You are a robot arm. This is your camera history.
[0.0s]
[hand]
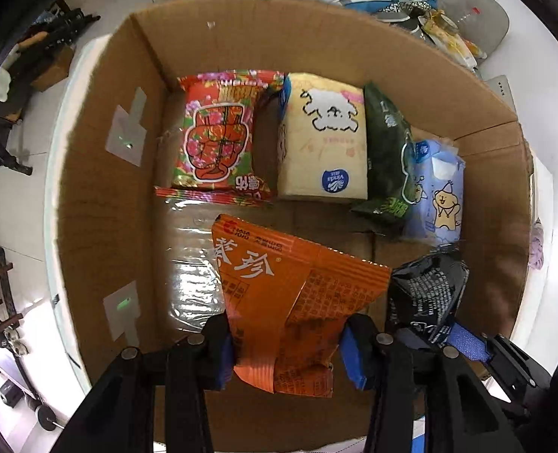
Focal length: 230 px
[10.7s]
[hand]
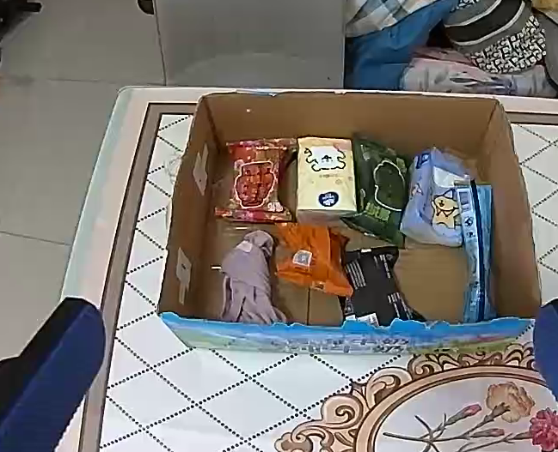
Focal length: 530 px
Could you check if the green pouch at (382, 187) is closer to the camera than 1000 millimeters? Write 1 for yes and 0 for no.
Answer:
1
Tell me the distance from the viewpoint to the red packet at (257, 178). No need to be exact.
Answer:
583 millimeters
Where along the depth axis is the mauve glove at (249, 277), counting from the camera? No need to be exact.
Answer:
518 millimeters
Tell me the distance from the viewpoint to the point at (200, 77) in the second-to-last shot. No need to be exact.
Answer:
143 millimeters
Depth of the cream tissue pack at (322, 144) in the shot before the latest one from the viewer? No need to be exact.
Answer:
143 millimeters
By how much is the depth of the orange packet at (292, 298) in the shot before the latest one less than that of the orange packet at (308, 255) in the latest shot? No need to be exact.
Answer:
429 millimeters
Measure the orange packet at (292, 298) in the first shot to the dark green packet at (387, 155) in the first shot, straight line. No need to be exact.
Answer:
128 millimeters
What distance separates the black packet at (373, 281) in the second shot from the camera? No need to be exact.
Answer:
526 millimeters
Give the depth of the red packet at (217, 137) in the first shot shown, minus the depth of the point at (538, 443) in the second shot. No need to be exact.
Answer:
-316 millimeters
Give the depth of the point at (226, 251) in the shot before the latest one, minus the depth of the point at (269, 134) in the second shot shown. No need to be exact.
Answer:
-503 millimeters
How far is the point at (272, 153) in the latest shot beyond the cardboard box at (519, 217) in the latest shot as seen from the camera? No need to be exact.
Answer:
123 millimeters
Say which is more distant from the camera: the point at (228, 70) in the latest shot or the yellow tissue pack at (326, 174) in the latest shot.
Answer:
the point at (228, 70) in the latest shot
